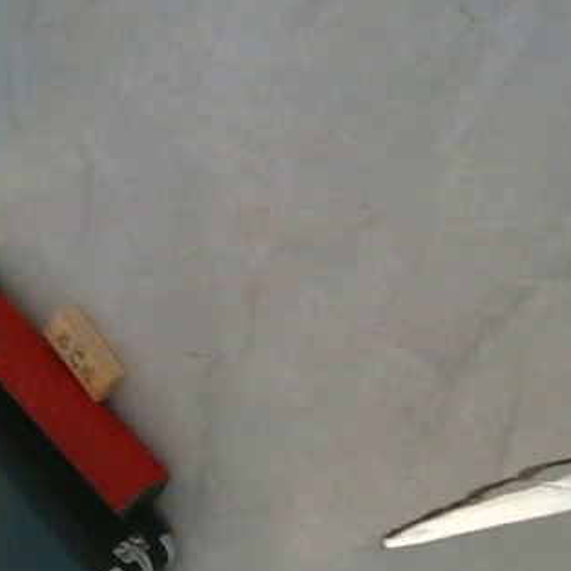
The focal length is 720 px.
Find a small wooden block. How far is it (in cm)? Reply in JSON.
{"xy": [73, 336], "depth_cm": 45.5}
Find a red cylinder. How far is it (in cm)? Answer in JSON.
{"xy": [84, 431], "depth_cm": 45.0}
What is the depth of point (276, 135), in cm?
33.3
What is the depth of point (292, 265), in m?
0.35
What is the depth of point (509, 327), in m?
0.29
